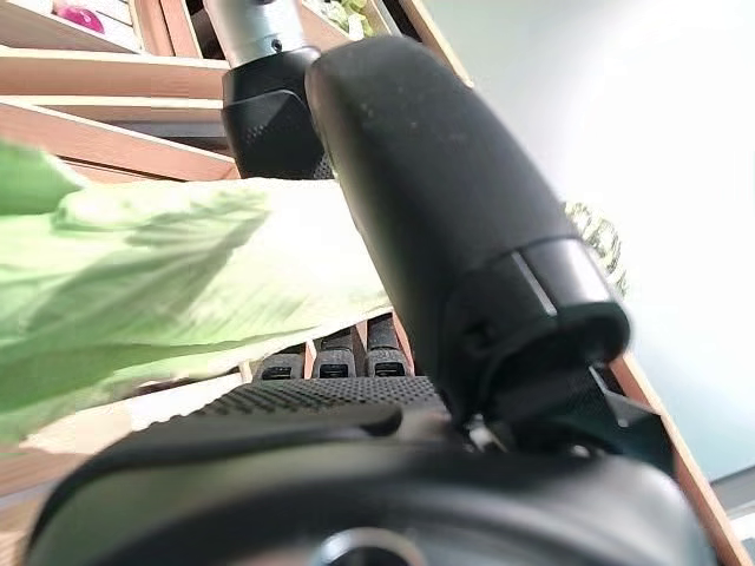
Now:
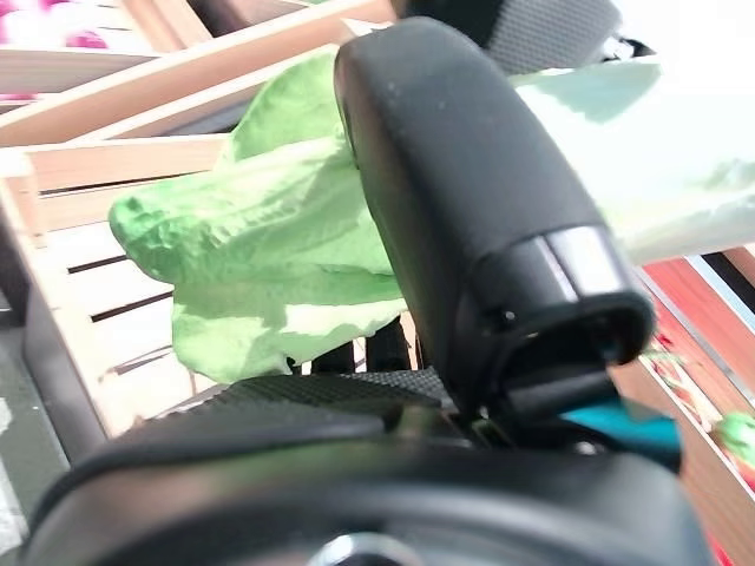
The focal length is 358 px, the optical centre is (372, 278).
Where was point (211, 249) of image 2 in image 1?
out of view
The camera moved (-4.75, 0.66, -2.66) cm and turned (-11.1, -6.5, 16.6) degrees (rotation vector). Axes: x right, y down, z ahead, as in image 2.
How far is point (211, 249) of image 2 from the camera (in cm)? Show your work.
Same point in image 1: out of view, so can't triangulate
Depth by eye ≈ 12.2 cm
